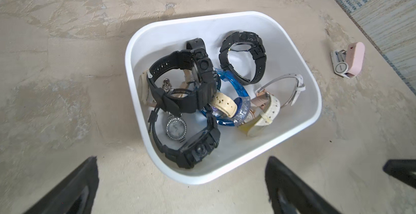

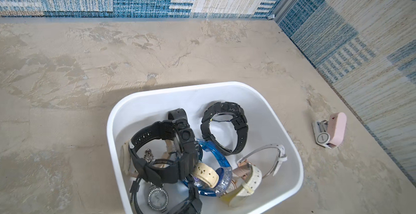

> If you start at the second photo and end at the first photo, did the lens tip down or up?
down
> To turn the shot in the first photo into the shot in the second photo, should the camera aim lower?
no
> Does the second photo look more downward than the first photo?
no
